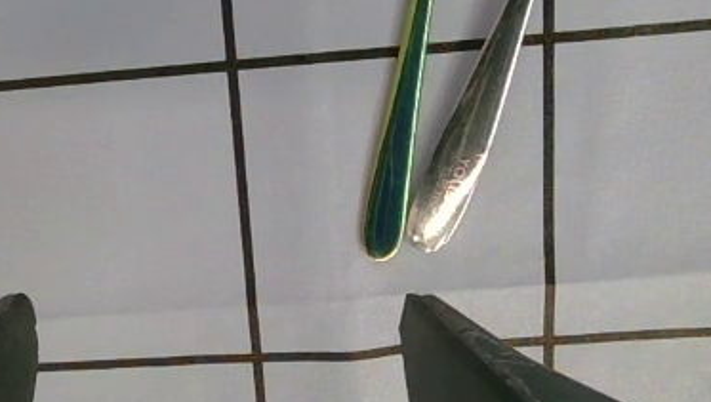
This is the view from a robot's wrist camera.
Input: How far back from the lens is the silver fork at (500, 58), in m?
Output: I'd estimate 0.221 meters.
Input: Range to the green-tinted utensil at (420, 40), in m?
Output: About 0.218 meters.
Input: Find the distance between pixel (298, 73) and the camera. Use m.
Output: Roughly 0.219 meters from the viewpoint.
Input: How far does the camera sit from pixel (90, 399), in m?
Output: Pixel (90, 399) sits about 0.235 meters away.
